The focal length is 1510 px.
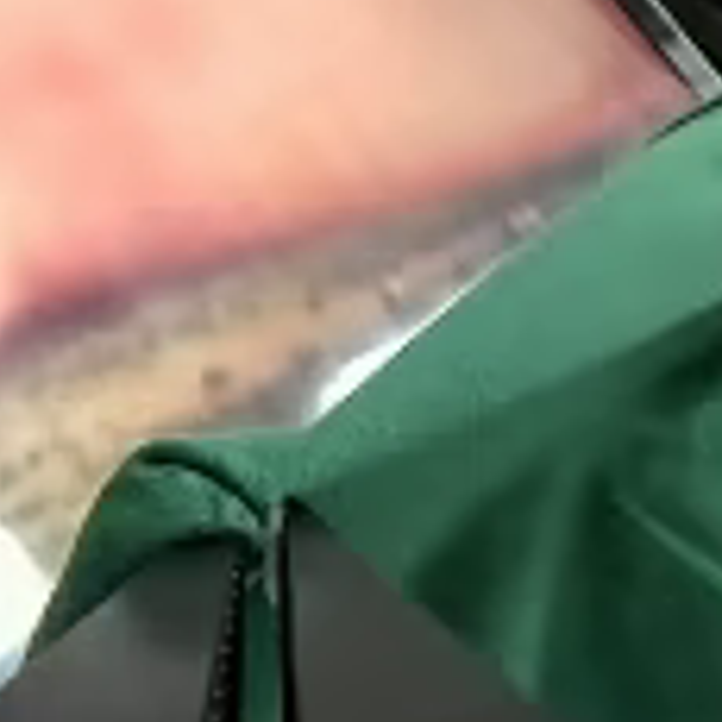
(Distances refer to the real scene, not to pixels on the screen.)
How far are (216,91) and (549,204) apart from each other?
262mm

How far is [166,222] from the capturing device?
844mm

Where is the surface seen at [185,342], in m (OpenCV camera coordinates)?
(-0.095, -0.010, 0.809)

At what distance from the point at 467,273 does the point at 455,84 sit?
16.6 centimetres

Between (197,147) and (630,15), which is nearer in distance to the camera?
(197,147)

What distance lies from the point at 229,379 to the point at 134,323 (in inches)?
2.38

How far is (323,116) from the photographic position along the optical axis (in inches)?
37.96

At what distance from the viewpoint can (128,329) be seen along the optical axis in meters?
0.792

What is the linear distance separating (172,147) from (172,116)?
2.5cm

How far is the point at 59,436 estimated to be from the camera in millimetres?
735

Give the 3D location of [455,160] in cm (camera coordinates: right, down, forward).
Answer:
(6.3, -13.5, 101.6)

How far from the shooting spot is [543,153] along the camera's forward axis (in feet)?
3.526

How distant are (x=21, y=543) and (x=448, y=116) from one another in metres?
0.476

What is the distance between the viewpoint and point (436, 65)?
41.73 inches

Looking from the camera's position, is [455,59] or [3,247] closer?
[3,247]

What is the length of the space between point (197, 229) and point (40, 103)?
11.3cm

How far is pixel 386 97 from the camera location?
3.315 ft

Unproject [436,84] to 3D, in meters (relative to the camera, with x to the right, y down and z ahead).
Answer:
(0.052, -0.192, 1.049)

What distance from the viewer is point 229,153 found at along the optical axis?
899mm

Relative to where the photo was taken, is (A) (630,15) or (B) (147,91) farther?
(A) (630,15)

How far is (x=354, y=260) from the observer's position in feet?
2.997
